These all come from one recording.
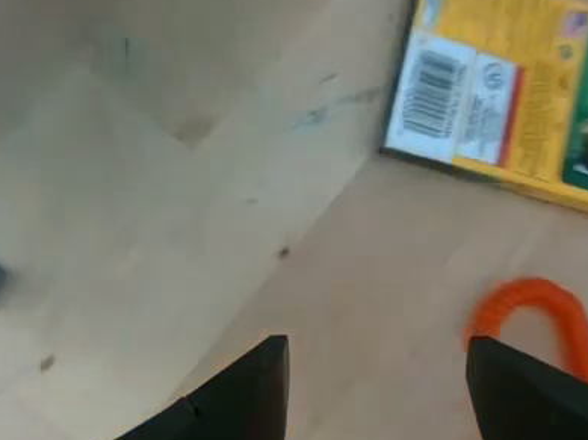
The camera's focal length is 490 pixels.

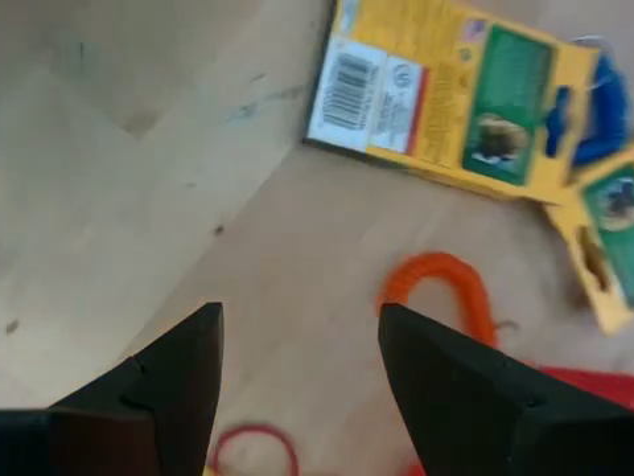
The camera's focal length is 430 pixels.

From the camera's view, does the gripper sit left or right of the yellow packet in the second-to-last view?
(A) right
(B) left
B
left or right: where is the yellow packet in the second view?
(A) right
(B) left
A
